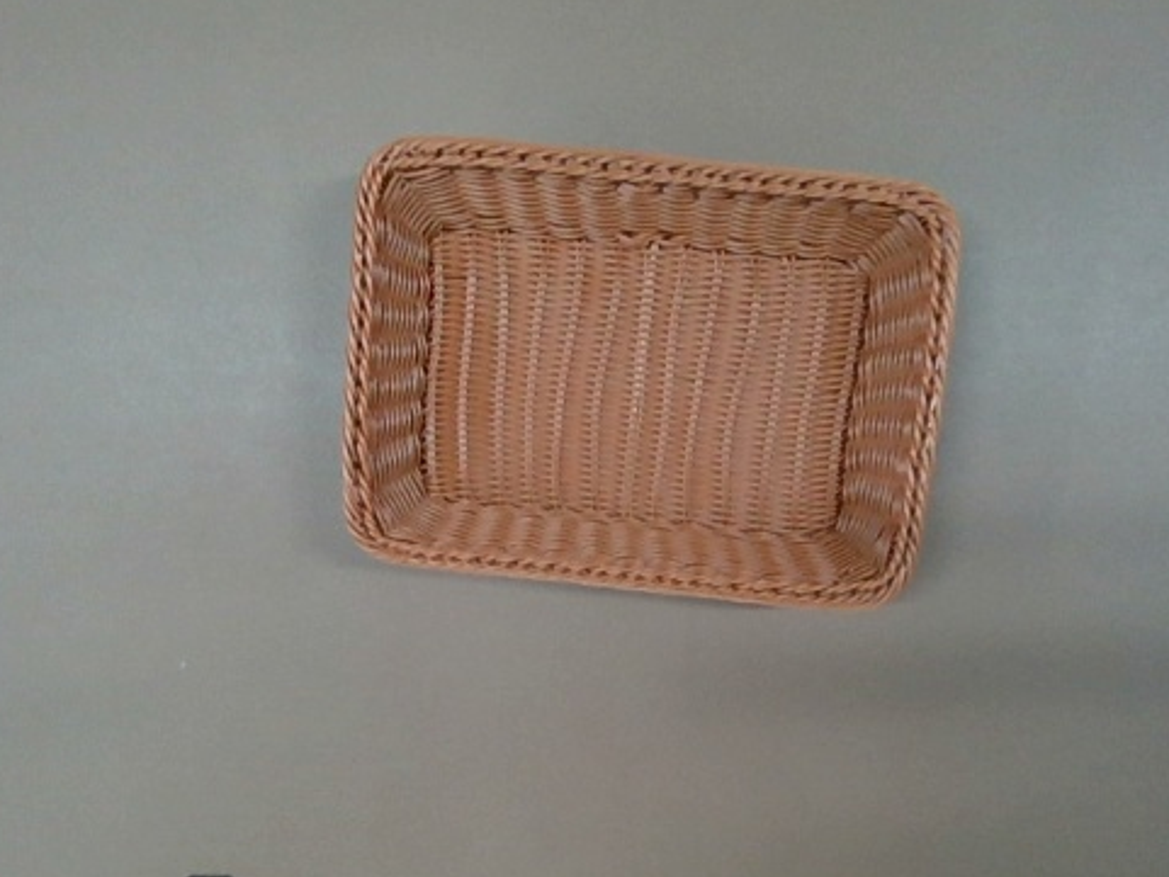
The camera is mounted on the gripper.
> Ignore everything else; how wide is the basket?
13.4 inches
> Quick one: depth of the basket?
23.7 inches
